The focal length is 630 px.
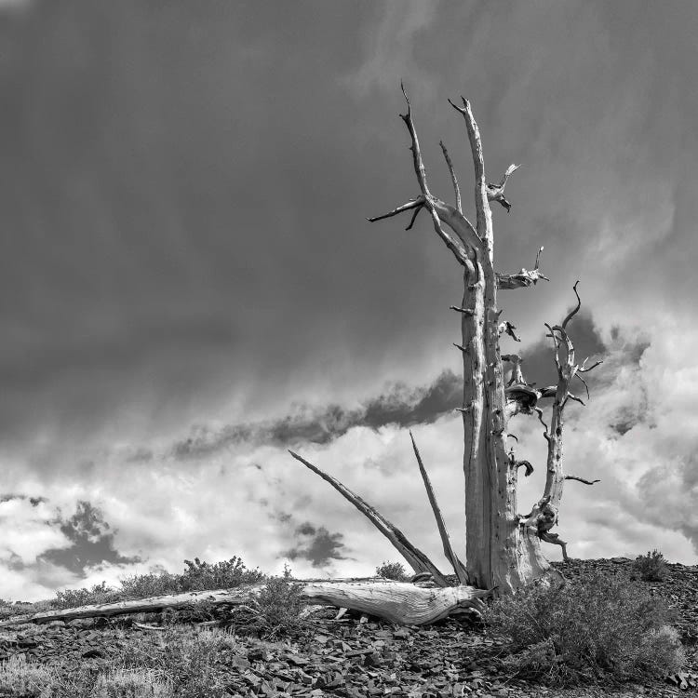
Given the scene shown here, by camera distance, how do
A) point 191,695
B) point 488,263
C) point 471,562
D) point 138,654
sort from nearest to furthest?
point 191,695 → point 138,654 → point 471,562 → point 488,263

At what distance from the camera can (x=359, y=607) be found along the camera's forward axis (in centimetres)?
1010

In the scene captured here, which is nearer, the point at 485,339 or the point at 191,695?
the point at 191,695

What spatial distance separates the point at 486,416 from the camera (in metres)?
12.6

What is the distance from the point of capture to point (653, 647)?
312 inches

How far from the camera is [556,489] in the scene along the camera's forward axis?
488 inches

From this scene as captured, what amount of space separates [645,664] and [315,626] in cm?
438

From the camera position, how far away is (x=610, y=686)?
291 inches

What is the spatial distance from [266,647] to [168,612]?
2.33 meters

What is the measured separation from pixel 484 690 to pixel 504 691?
0.23 meters

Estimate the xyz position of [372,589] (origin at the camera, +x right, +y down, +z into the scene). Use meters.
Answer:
(0.39, 3.91, 10.24)

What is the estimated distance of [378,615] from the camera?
1010 centimetres

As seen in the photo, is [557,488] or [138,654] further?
[557,488]

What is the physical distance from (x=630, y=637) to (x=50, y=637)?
25.2 feet

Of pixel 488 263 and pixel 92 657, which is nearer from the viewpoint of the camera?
pixel 92 657

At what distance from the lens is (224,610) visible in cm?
941

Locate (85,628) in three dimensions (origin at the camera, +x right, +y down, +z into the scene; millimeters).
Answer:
(-3926, 4161, 9367)

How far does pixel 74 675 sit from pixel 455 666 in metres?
4.36

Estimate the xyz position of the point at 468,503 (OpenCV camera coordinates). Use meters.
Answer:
(2.28, 2.95, 12.00)

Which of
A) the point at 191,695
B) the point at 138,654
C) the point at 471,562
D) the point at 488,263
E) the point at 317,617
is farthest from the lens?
the point at 488,263

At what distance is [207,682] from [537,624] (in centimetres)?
425

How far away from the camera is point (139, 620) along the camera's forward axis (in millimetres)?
9461

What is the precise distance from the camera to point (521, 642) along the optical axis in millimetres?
8062
